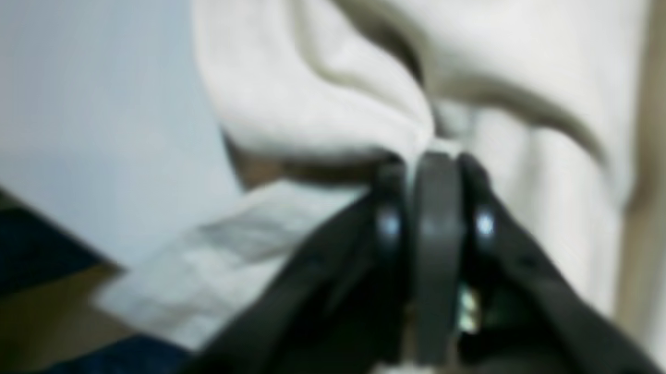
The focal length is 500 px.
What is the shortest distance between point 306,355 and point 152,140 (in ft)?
0.299

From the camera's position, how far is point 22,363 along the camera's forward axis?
113.7 cm

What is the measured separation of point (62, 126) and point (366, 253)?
0.106 m

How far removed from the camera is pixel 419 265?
9.6cm

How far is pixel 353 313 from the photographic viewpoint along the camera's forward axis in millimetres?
88

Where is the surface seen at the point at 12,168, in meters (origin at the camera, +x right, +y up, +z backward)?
(-0.091, 0.005, -0.164)

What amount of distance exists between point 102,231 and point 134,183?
18 millimetres

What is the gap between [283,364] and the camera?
0.069m

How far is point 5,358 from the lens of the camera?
3.769 feet

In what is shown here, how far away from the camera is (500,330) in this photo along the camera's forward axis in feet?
0.280

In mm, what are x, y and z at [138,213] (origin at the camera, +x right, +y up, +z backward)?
(-52, -8, -150)

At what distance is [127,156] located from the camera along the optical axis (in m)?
0.149

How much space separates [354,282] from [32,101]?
11.9cm

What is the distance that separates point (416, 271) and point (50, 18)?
0.123m

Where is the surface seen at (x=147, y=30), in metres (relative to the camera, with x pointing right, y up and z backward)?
(-0.046, 0.040, -0.142)

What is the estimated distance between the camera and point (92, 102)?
15.1cm

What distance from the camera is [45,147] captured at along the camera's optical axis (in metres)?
0.159
